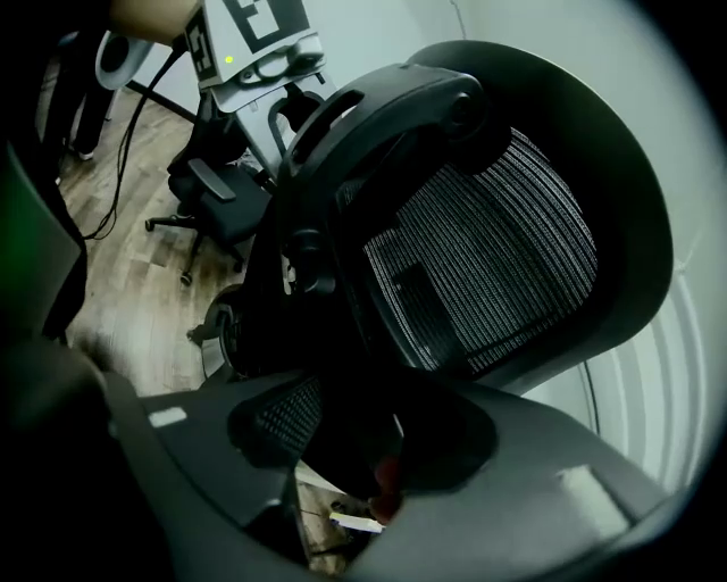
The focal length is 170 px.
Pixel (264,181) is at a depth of 0.91 meters.
